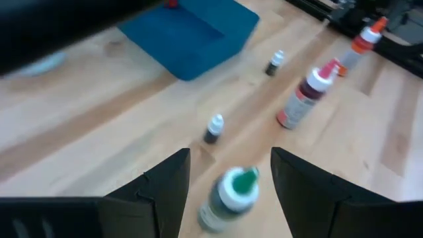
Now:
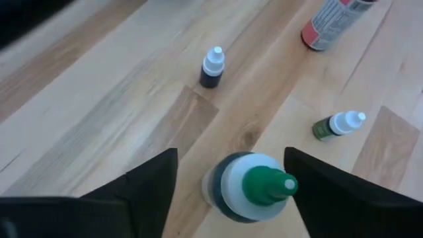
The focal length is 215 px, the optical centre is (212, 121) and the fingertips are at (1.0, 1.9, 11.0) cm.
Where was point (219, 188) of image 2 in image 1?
[217, 194]
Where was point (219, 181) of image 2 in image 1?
[217, 189]
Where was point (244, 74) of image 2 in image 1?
[236, 137]
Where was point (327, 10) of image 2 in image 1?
[291, 102]
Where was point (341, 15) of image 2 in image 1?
[299, 106]
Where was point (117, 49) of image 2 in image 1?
[148, 111]
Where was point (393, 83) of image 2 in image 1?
[343, 156]
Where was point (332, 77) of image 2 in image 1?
[299, 147]
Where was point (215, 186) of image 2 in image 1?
[214, 194]
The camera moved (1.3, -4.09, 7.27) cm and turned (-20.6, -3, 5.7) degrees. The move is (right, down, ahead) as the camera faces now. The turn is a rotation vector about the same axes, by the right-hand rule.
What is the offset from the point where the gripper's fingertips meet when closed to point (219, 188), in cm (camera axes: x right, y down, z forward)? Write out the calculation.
In image 1: (217, 194)
Lens distortion: small
Corrected for the turn = (217, 194) rotated by (20.6, 3, -5.7) degrees = (231, 113)
Parallax in y = 113 - 188 = -75 px
Pixels from centre = 113 - 121 = -8 px
Depth = (focal length · move down - pixels from centre · move ahead) / parallax = (215 · (-4.09) - (-8) · 7.27) / (-75) = (-879.35 - (-58.16)) / (-75) = -821.19 / (-75) = 10.9 cm
Right of the camera = (x - centre x) · depth / focal length = (219 - 212) · 10.9 / 215 = 0.4 cm
Down from the camera = (y - centre y) · depth / focal length = (188 - 121) · 10.9 / 215 = 3.4 cm
From the fingertips = (right, down, depth) - fingertips = (0.4, 3.4, 10.9) - (1.0, 1.9, 11.0) = (-0.6, 1.5, -0.1) cm
Between the fingers? maybe
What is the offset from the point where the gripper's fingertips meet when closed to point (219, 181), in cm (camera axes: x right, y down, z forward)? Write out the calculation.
In image 1: (217, 189)
Lens distortion: small
Corrected for the turn = (217, 189) rotated by (20.6, 3, -5.7) degrees = (231, 108)
Parallax in y = 108 - 181 = -73 px
Pixels from centre = 108 - 121 = -13 px
Depth = (focal length · move down - pixels from centre · move ahead) / parallax = (215 · (-4.09) - (-13) · 7.27) / (-73) = (-879.35 - (-94.51)) / (-73) = -784.84 / (-73) = 10.8 cm
Right of the camera = (x - centre x) · depth / focal length = (219 - 212) · 10.8 / 215 = 0.4 cm
Down from the camera = (y - centre y) · depth / focal length = (181 - 121) · 10.8 / 215 = 3.0 cm
From the fingertips = (right, down, depth) - fingertips = (0.4, 3.0, 10.8) - (1.0, 1.9, 11.0) = (-0.6, 1.1, -0.2) cm
Between the fingers? yes
